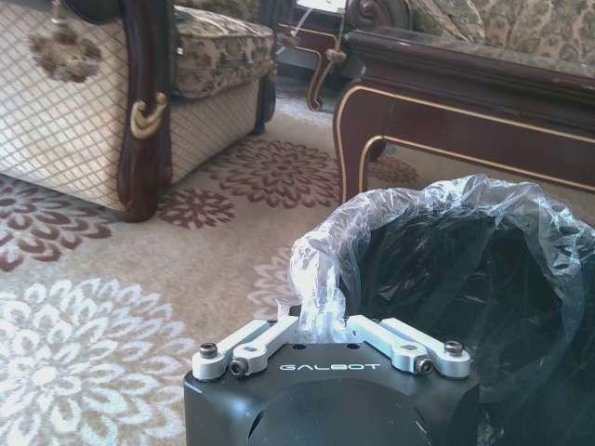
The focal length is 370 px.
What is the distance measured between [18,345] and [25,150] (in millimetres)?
458

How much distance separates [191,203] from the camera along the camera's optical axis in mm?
1035

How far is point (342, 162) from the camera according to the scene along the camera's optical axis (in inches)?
34.15

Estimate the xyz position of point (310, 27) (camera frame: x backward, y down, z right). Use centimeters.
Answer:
(-182.3, -101.1, 5.9)

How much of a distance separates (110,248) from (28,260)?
15.3 centimetres

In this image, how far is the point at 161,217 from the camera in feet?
3.13

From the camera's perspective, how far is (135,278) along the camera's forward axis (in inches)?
29.75

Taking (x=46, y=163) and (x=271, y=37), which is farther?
(x=271, y=37)

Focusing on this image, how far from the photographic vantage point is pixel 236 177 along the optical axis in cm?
121.9

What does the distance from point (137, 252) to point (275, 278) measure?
318mm

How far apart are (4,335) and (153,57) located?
0.59 m

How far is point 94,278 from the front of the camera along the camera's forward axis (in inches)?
29.02

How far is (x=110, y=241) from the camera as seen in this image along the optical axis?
841 millimetres

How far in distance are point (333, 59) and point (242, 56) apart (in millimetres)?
965

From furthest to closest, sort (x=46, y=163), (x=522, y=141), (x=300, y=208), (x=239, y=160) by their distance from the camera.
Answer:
(x=239, y=160)
(x=300, y=208)
(x=46, y=163)
(x=522, y=141)

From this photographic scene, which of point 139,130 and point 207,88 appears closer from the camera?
point 139,130

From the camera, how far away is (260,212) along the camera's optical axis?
1.06 metres

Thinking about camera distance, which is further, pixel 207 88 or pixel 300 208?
pixel 300 208

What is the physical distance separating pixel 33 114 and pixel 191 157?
0.39 metres

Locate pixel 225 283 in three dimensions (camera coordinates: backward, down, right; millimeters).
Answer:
(-785, 118, -158)

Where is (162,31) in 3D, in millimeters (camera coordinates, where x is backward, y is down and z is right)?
(-758, -414, -286)

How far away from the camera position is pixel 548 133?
712 mm

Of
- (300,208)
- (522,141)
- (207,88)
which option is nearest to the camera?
(522,141)
